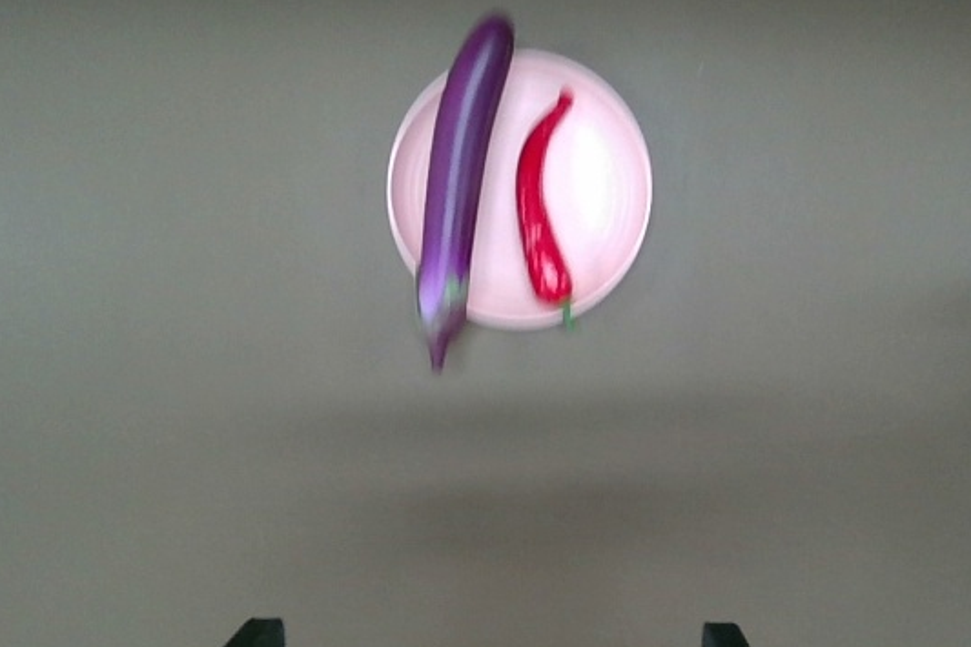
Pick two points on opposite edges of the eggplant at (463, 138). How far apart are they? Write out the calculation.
Actual size ~ 23.9 cm
Edge pixels: (427, 343), (485, 18)
Size in pixels = sqrt((485 - 427)**2 + (343 - 18)**2) = 330 px
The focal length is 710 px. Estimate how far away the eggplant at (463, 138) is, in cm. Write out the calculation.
Depth = focal length * actual size / size in pixels = 710 * 23.9 / 330 = 51.4 cm
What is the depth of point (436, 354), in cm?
52.8
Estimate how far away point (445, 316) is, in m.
0.516
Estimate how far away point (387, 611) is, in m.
0.590
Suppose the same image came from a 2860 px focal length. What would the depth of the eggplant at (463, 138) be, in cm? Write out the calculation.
Depth = focal length * actual size / size in pixels = 2860 * 23.9 / 330 = 207.1 cm
